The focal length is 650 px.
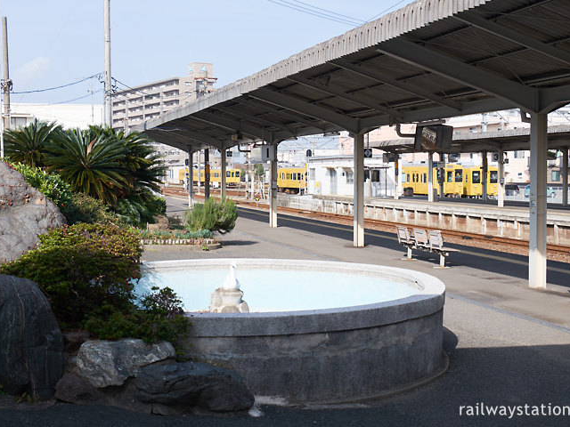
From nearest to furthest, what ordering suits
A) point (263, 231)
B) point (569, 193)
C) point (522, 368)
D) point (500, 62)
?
point (522, 368), point (500, 62), point (263, 231), point (569, 193)

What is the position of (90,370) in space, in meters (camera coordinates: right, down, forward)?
(-1.87, 1.51, 6.23)

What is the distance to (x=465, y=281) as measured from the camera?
49.0 ft

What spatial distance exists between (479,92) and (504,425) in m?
10.4

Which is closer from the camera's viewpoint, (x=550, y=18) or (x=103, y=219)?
(x=550, y=18)

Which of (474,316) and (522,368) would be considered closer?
(522,368)

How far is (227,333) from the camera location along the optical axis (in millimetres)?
6669

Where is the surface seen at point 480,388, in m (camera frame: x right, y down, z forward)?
(2.24, 2.01, 7.46)

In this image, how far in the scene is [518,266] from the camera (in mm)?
17745

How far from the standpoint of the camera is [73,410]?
5.91 meters

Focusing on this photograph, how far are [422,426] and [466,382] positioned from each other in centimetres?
164

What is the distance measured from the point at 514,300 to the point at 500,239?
13337mm

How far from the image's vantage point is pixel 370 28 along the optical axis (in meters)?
12.4

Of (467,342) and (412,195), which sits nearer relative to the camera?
(467,342)

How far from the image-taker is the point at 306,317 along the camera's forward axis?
678 centimetres

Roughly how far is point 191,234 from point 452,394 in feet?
46.3

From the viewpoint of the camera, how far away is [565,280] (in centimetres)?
1547

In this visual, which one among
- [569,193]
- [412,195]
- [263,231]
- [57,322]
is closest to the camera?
[57,322]

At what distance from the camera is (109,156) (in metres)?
16.9

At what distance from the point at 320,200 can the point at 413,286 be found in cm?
3448

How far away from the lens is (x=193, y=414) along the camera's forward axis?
243 inches

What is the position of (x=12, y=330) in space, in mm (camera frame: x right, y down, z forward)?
(-2516, 1079, 5978)

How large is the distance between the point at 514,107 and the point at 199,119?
15.9 m
